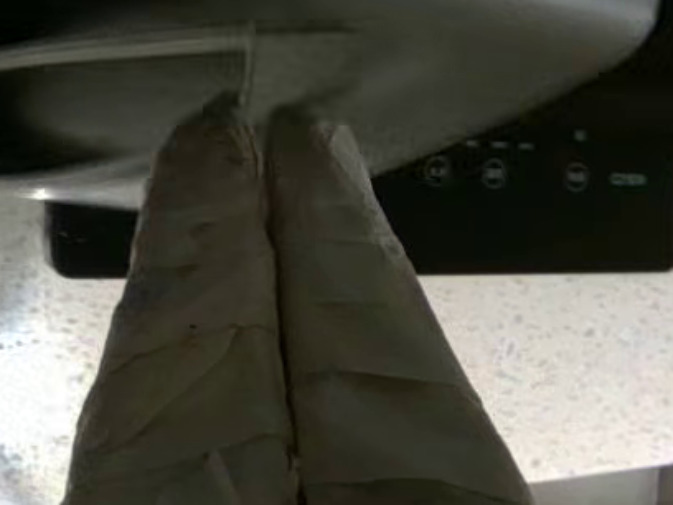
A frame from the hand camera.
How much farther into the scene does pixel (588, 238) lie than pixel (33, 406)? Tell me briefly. Approximately 5.5 in.
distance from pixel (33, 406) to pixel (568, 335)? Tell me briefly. Just about 10.5 in.
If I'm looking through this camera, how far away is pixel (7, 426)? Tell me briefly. Somewhere near 14.7 in.
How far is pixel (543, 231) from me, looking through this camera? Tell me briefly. It's 19.8 in away.
